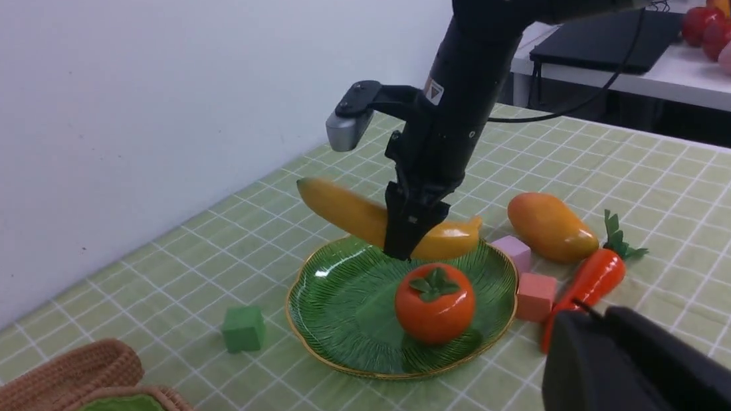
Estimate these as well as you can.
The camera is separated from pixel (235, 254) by 84 cm.
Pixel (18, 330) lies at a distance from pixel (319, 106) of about 58 cm.
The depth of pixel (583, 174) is 91 cm.
